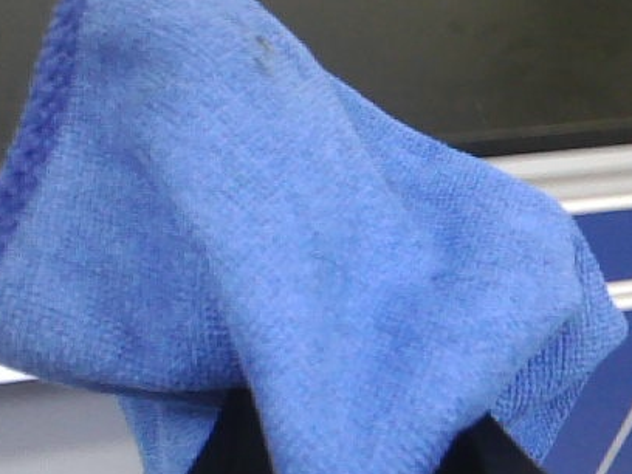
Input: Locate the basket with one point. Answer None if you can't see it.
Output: None
Input: Point to the small bright blue soft cloth, then give the depth in mm. Answer None if you can't see it.
Output: x=301, y=261, 102 mm
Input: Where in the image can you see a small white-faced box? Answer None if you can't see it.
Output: None
Input: Find the depth of point x=233, y=17.
Output: Relative to the camera, point x=233, y=17 sits at a depth of 117 mm.
